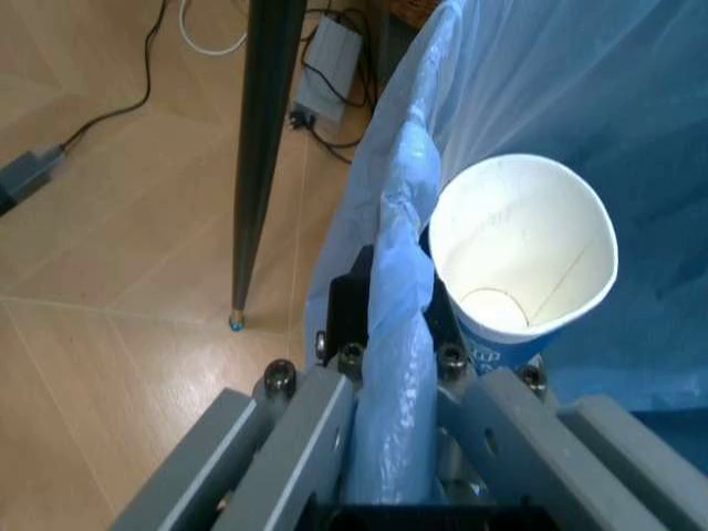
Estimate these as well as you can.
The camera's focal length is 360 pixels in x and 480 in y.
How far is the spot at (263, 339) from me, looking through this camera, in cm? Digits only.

82.2

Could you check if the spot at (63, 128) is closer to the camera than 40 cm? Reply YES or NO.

NO

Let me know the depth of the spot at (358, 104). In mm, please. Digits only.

1047

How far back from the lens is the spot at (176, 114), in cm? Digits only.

91.4

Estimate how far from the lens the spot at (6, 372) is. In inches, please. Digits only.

27.4

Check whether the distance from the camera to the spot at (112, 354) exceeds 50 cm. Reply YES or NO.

YES

